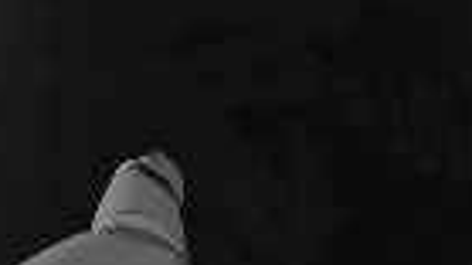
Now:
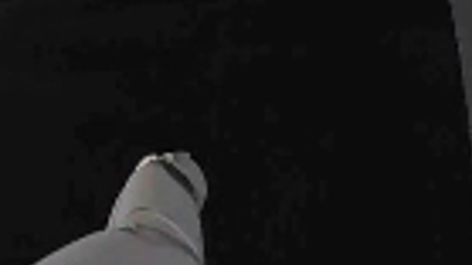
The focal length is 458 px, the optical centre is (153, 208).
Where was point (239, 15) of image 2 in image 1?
out of view
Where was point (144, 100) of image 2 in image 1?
[227, 83]
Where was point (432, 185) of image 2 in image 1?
out of view
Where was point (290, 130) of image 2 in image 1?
[381, 95]
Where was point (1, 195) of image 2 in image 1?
[90, 198]
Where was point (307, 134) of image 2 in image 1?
[399, 97]
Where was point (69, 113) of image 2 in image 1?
[151, 107]
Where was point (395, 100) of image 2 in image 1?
out of view
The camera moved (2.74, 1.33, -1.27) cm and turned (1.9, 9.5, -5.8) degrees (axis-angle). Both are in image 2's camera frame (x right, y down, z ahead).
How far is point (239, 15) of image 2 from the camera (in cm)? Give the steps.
In image 1: out of view, so can't triangulate
Depth by eye: about 74.4 cm
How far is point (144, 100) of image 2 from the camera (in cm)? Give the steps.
In image 1: (227, 83)
Lens distortion: too large to triangulate
Depth by eye: about 75.7 cm
